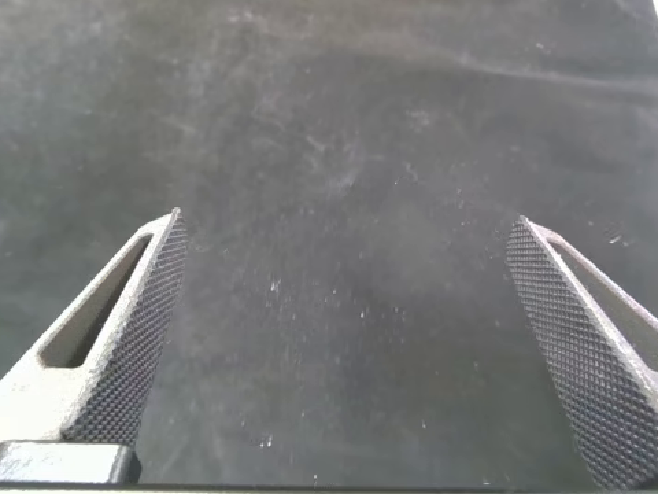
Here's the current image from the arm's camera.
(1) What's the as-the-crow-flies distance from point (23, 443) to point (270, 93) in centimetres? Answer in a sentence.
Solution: Taking depth into account, point (23, 443) and point (270, 93) are 27.5 cm apart.
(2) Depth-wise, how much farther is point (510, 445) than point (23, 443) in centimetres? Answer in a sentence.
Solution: Depth-wise, point (510, 445) exceeds point (23, 443) by 15.9 cm.
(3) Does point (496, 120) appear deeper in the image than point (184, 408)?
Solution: yep
